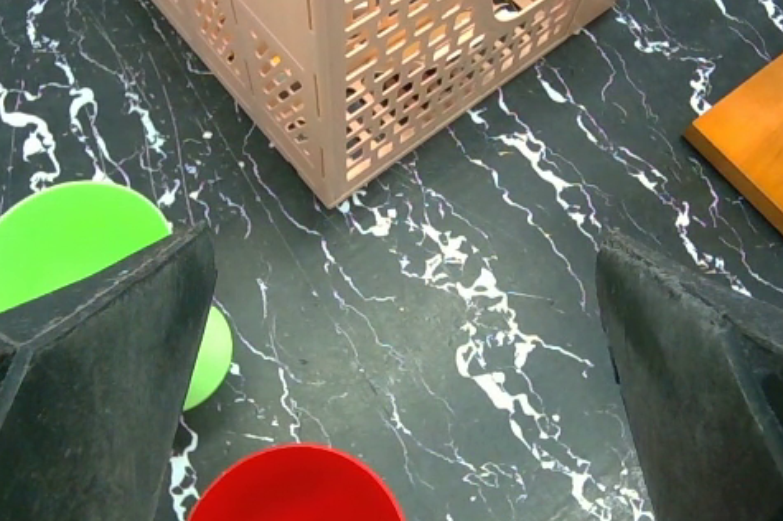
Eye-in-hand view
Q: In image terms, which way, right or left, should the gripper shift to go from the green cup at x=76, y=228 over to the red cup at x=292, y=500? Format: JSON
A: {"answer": "right"}
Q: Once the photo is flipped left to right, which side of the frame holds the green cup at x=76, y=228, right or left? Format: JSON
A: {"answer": "right"}
